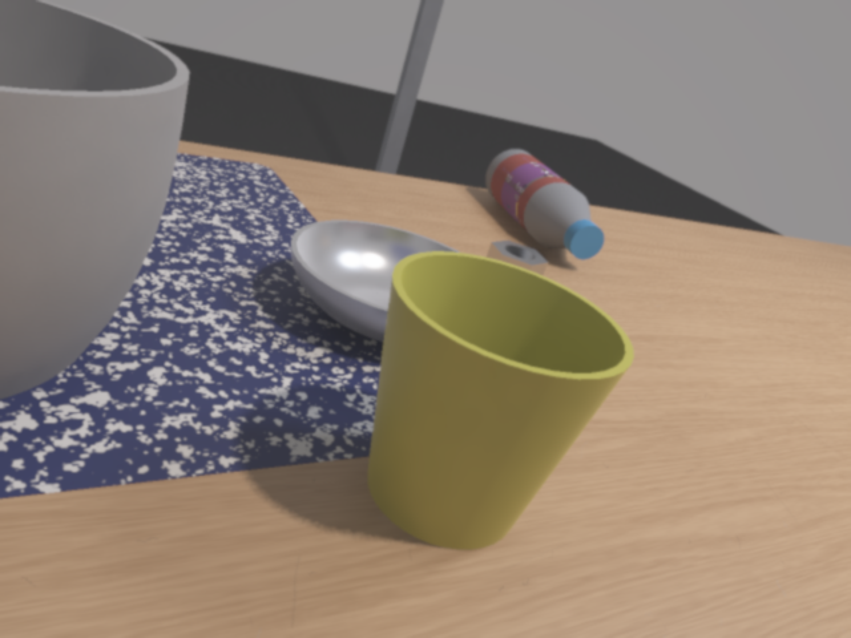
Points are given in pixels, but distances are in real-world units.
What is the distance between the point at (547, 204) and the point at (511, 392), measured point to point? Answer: 402 millimeters.
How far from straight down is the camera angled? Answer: 65 degrees.
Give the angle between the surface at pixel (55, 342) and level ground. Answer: 68 degrees.
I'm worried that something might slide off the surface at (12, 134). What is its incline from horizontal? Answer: 90 degrees.
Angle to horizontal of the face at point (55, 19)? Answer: 90 degrees.
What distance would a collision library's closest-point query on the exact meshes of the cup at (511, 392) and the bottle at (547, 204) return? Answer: 287 millimeters.
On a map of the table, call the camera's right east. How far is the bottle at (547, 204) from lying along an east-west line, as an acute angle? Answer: 74 degrees.
